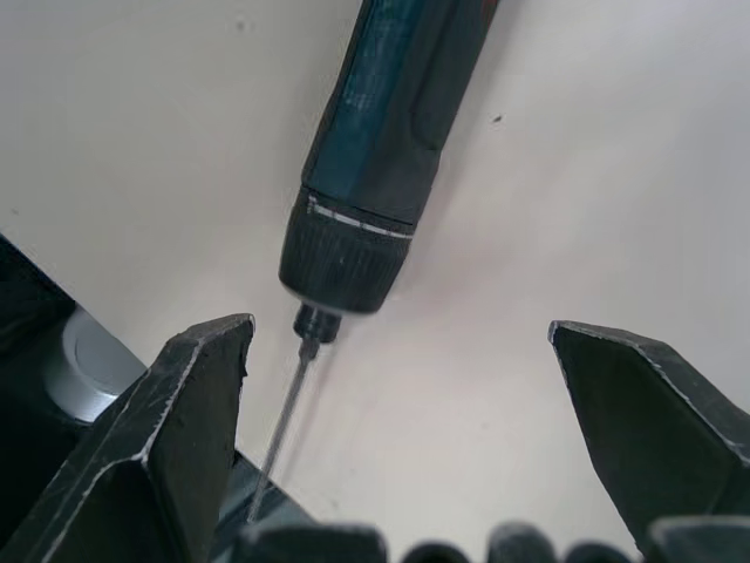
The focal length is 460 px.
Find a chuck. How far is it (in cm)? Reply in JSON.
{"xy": [316, 323], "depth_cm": 15.1}
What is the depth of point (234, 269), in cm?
17.5
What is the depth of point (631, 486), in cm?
7.8
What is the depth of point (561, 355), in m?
0.097
